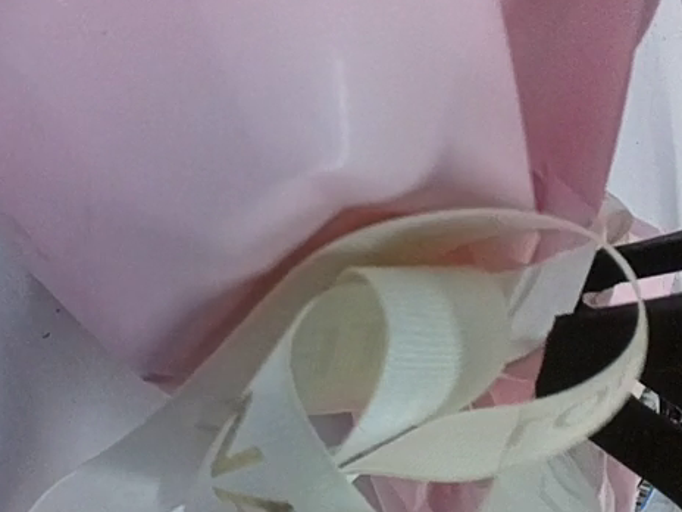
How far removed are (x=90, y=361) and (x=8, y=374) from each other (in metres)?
0.02

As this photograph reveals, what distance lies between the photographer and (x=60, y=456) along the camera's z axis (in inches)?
3.69

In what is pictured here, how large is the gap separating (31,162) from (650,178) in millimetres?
380

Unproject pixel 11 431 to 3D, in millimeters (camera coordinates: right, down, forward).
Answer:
(-70, 38, 86)

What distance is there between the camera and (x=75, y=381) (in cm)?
9.6

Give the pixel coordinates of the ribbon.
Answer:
(350,395)

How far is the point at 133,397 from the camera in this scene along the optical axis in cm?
10.4

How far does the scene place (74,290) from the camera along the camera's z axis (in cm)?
9.5

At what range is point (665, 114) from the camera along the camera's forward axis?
0.35 meters

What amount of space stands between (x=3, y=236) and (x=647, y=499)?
0.59 metres

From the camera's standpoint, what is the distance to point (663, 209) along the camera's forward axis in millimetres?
354

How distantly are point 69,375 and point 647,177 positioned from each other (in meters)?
0.37

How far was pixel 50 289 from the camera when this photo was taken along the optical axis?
0.300ft

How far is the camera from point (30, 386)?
3.50 inches

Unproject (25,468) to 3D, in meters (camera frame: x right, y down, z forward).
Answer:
(-0.069, 0.047, 0.088)
